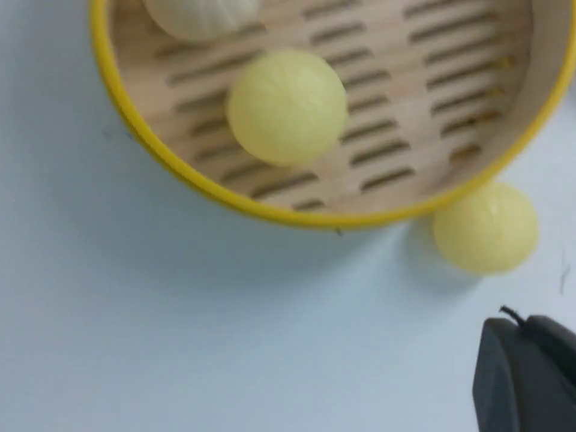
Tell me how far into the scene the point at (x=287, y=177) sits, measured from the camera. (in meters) 0.266
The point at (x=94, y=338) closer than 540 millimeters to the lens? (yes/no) Yes.
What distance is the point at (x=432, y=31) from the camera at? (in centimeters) 28.1
